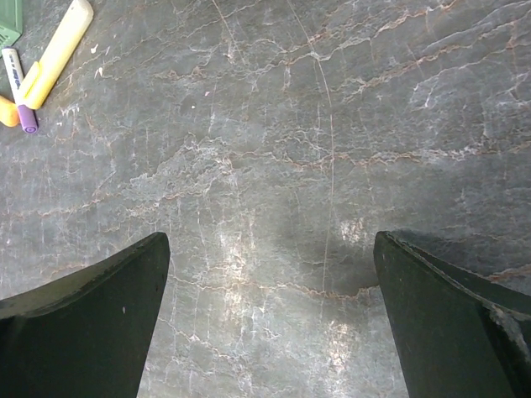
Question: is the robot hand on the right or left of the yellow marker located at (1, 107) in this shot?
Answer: right

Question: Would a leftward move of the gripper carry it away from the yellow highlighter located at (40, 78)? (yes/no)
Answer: no

